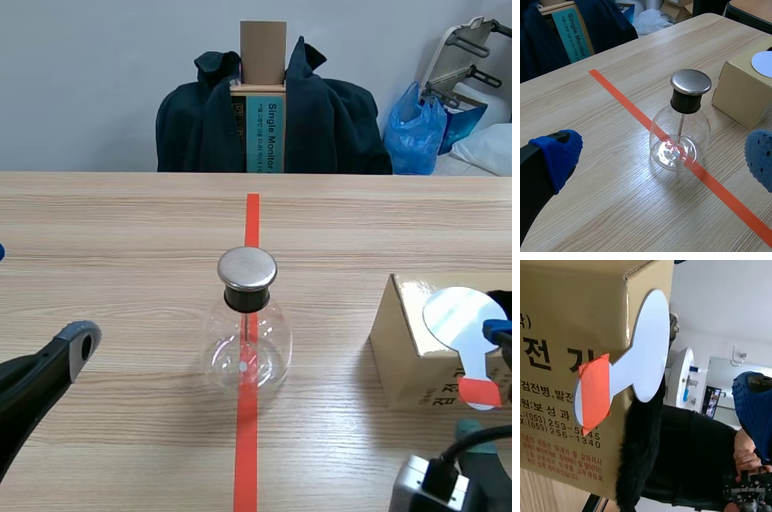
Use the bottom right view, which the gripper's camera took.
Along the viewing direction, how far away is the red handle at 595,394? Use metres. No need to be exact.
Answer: about 0.11 metres
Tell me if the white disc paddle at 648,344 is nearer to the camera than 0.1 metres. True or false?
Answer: false
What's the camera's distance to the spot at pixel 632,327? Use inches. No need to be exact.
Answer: about 5 inches
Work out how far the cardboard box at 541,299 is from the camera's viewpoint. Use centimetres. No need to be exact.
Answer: about 13 centimetres
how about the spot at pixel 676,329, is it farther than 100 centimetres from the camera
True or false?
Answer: true
